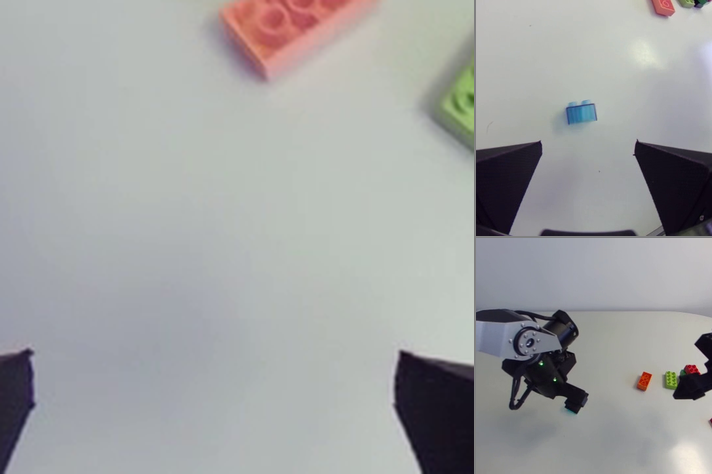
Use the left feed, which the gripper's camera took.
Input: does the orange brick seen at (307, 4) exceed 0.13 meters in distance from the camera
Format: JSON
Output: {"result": true}
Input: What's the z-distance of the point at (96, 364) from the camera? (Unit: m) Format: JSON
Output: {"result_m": 0.247}
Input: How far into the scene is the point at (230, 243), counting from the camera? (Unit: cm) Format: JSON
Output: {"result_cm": 24.6}
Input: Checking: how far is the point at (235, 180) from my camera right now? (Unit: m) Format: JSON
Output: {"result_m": 0.248}
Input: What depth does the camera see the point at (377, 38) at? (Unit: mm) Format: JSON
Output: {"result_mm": 247}
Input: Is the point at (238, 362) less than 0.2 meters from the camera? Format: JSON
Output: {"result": false}
